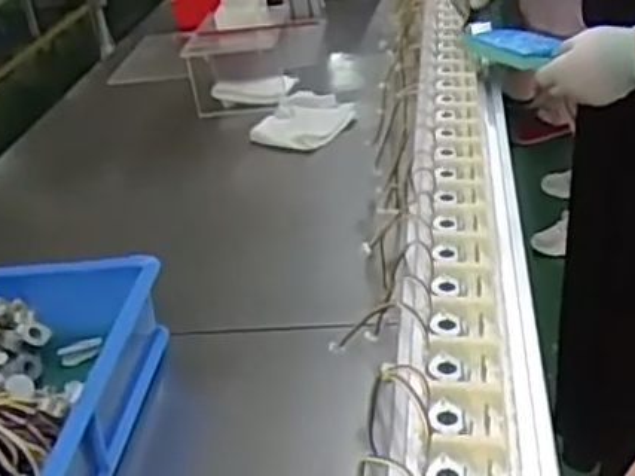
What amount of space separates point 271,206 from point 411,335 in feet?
2.134

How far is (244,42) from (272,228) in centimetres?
34.8

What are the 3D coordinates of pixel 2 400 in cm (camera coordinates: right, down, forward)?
(-24.2, 12.5, 68.9)

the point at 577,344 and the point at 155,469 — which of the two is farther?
the point at 577,344

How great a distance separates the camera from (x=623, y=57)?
0.953 m

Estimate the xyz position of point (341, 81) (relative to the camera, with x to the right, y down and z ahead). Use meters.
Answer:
(0.045, -0.297, 1.665)

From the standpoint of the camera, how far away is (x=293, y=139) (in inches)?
52.74

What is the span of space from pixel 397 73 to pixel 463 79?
0.223 metres

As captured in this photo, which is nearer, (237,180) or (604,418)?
(237,180)

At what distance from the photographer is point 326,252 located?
4.162 feet

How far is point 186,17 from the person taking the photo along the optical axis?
6.759 ft

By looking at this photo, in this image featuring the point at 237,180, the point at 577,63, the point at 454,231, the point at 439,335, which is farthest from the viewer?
the point at 237,180

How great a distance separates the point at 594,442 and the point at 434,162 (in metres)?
0.817

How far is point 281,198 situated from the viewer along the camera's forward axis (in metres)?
1.283

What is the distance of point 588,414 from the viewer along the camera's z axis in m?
1.470

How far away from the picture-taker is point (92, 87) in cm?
163.1

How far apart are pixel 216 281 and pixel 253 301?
65 mm

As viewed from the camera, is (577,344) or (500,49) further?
(577,344)

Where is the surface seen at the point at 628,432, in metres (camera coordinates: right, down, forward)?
(0.521, 0.326, 1.457)

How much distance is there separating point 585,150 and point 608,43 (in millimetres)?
287

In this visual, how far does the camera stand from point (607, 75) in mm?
970

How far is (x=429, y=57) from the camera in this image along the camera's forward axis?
1.138m

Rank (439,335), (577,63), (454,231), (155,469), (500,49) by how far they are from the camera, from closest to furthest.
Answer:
(439,335), (454,231), (155,469), (577,63), (500,49)
